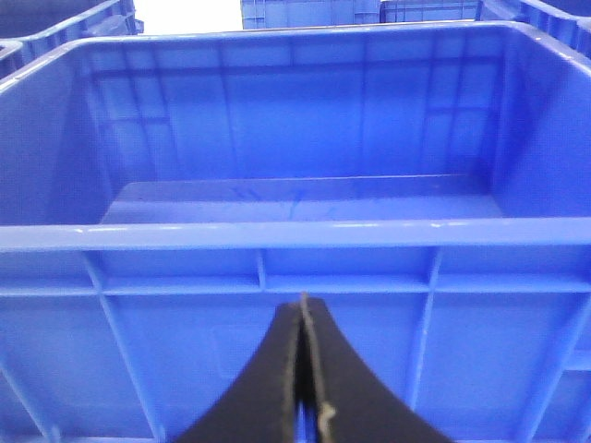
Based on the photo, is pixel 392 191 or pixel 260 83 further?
pixel 392 191

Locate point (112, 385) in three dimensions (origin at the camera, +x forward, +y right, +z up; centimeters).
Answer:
(23.5, -9.3, -9.0)

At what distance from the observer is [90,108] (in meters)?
0.455

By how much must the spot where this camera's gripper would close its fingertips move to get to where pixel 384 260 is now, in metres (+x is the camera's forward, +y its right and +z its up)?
(0.064, 0.033, 0.012)

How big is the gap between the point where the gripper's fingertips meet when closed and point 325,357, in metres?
0.032

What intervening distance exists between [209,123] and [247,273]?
1.060 feet

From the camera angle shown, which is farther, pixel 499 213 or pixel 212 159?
pixel 212 159

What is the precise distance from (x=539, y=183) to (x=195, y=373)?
0.301m

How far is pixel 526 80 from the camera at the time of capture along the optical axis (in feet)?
1.279

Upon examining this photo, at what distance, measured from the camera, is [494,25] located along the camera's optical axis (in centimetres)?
41.9

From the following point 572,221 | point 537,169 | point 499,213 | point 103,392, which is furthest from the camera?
point 499,213

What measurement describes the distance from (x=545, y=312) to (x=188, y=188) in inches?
15.44

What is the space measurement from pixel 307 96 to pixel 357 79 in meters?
0.052

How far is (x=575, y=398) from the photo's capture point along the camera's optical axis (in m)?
0.230

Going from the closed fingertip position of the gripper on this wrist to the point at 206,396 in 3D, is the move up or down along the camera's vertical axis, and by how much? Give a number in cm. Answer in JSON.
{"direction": "down", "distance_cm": 6.6}

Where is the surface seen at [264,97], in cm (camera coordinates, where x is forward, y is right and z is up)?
(46.2, -2.9, 11.5)

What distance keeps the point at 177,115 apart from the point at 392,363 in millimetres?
353

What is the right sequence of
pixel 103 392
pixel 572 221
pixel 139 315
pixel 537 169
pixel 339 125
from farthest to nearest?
pixel 339 125 > pixel 537 169 > pixel 103 392 > pixel 139 315 > pixel 572 221

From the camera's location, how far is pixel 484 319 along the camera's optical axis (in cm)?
19.9

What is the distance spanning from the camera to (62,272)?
189 millimetres

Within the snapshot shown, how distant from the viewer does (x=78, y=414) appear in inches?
9.93

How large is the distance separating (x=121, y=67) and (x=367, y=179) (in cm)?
28.0

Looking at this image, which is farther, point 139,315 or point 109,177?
point 109,177

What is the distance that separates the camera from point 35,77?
0.370 meters

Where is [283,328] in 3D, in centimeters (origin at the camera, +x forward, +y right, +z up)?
(9.7, -0.2, -2.5)

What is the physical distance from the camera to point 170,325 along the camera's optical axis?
0.210 meters

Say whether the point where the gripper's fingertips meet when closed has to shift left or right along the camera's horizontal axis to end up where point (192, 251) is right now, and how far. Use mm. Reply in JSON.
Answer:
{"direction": "left", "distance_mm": 43}
